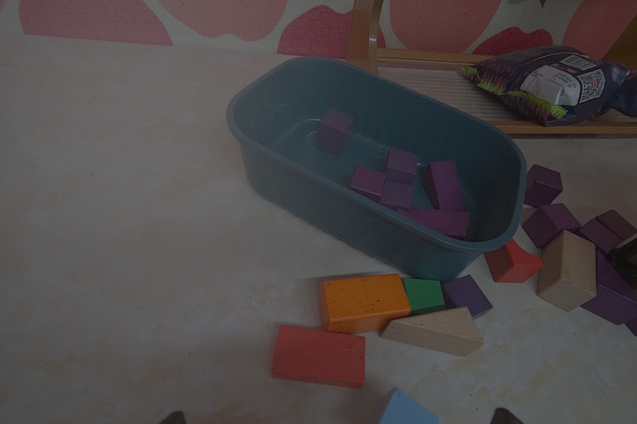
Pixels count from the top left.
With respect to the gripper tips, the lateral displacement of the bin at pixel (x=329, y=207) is 0.5 centimeters to the left.
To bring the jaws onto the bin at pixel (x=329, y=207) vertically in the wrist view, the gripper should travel 1.5 centimeters up.
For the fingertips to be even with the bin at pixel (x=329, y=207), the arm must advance 16.0 centimeters.
